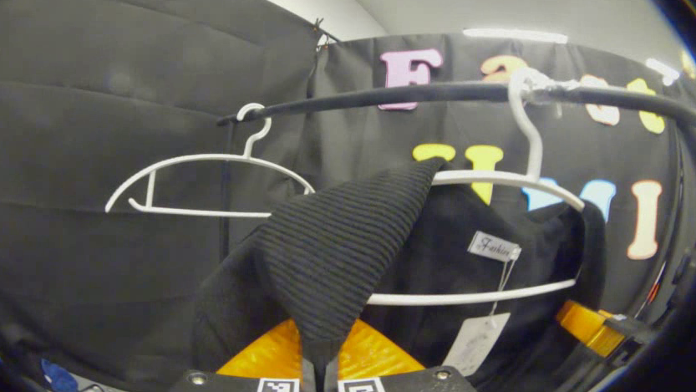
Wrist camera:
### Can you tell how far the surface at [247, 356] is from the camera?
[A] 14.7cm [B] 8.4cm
B

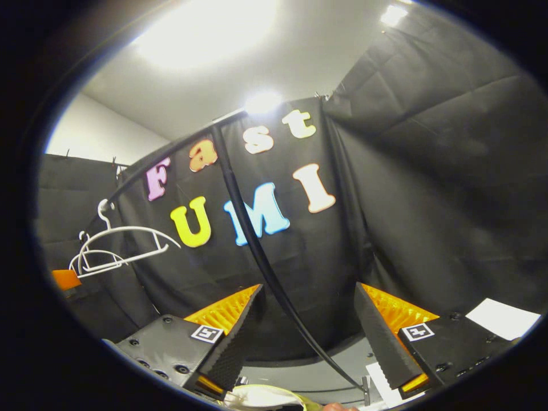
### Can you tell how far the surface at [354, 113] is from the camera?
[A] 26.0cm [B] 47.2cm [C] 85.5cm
C

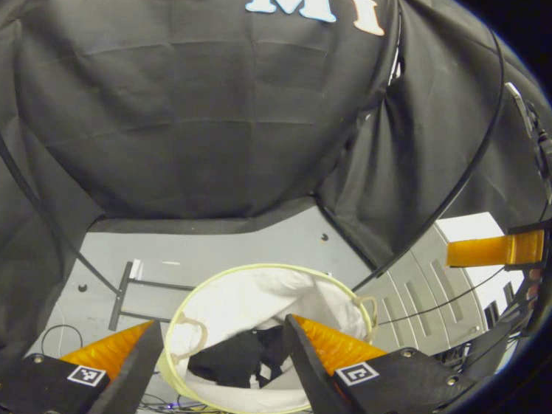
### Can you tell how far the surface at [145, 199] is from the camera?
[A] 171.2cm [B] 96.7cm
B

